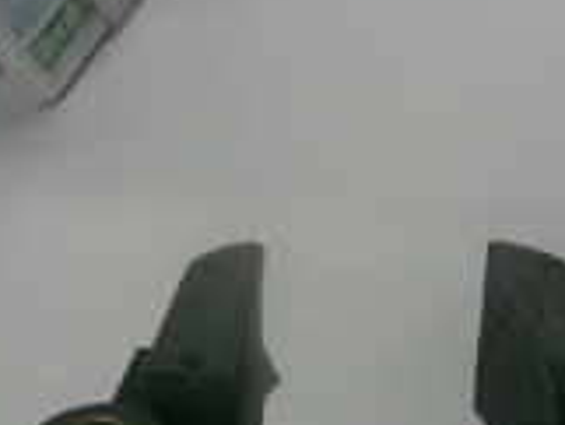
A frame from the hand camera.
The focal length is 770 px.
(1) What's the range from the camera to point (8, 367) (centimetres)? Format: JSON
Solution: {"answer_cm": 26}
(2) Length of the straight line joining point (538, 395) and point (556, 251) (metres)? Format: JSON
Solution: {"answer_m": 0.12}
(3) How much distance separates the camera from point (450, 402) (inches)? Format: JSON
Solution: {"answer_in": 7}
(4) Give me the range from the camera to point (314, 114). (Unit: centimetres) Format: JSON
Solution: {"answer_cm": 27}
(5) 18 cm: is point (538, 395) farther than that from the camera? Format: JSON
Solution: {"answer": false}
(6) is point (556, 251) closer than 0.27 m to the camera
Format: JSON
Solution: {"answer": true}
